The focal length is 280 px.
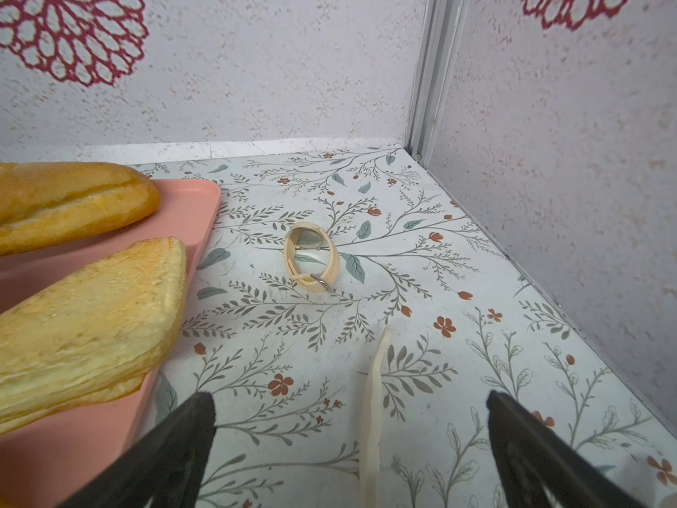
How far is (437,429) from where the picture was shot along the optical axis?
0.556 ft

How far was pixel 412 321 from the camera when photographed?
0.731ft

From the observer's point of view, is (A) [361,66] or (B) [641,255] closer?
(B) [641,255]

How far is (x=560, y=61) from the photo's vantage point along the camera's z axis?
0.253 metres

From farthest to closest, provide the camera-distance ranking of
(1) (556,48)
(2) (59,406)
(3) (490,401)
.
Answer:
(1) (556,48) > (2) (59,406) > (3) (490,401)

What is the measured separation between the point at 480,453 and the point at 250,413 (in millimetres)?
136

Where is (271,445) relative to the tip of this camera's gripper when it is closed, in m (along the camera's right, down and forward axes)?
(-0.041, 0.052, 0.068)

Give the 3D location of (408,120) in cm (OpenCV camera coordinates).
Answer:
(12.2, -21.7, 48.3)

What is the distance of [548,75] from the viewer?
0.874 ft

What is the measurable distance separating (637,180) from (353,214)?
9.71 inches

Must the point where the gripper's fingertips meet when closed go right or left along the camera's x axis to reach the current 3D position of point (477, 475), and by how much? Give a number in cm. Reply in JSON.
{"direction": "right", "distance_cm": 7.3}

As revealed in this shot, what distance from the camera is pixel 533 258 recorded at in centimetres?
31.6

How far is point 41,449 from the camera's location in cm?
15.7

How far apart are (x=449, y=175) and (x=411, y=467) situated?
0.390 m

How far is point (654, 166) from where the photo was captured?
20.0cm

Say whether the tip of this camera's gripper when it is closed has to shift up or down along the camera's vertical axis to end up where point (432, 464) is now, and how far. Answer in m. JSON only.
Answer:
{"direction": "down", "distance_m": 0.061}

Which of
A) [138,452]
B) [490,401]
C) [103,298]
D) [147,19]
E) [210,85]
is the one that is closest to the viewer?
[138,452]

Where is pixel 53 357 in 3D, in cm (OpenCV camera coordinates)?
(-13.4, 4.6, 14.3)

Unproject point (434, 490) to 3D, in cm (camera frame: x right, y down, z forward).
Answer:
(5.1, 11.6, 14.9)

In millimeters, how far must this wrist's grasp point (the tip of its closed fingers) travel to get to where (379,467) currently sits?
88

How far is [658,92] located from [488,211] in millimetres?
194

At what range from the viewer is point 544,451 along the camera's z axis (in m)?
0.066

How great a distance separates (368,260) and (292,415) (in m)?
0.140

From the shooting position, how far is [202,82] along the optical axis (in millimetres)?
391

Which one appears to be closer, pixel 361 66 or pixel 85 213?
pixel 85 213

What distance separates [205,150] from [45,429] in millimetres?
365

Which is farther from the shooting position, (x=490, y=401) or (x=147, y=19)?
(x=147, y=19)
